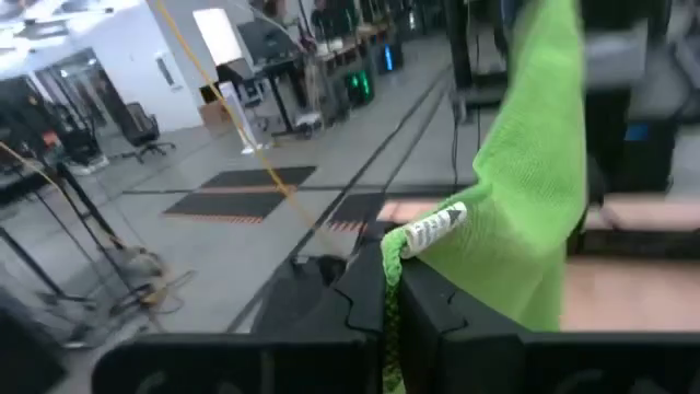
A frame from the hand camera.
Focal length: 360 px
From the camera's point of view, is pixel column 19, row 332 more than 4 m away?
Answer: No.
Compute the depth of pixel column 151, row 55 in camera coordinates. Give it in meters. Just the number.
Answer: 5.31
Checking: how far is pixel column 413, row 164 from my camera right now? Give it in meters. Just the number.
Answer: 2.92
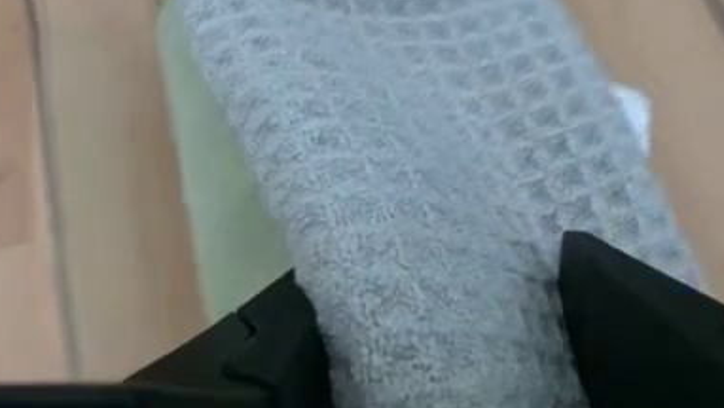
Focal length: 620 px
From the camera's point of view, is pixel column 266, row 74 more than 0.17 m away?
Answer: No.
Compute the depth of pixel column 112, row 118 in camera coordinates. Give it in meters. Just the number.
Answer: 0.24
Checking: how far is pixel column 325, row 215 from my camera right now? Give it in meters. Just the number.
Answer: 0.09
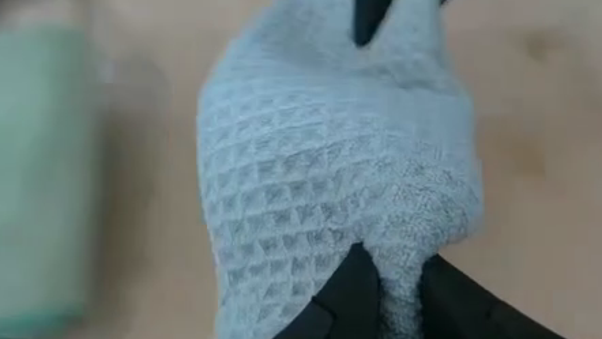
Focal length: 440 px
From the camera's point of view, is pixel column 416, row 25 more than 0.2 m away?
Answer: No.
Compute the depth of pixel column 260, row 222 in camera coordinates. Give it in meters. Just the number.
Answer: 0.12
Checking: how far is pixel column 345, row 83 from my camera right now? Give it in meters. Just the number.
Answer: 0.13
